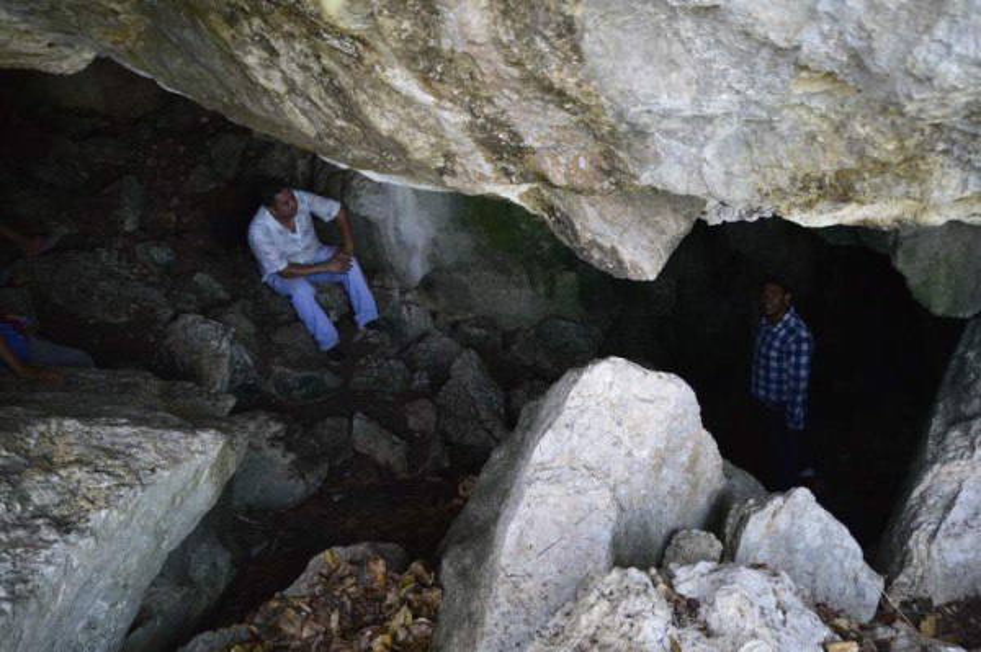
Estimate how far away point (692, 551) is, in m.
4.719
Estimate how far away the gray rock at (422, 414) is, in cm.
800.8
